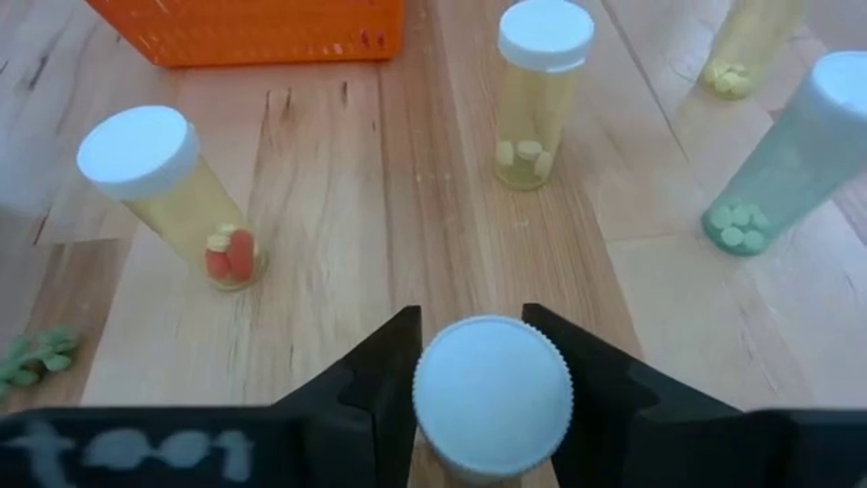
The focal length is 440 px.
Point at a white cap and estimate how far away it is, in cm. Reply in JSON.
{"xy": [140, 148], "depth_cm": 10.5}
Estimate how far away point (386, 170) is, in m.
0.178
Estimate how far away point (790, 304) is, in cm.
14.0
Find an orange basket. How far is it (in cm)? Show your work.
Location: (187, 33)
Endpoints: (119, 33), (401, 33)
Size in the image = 401 − 119 = 282 px
True size ≈ 12.9 cm
Distance from the camera = focal length × true size ÷ size in the image = 440 × 12.9 ÷ 282 = 20.1 cm
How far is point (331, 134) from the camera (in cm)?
19.0
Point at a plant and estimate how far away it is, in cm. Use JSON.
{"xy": [25, 363], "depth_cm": 13.5}
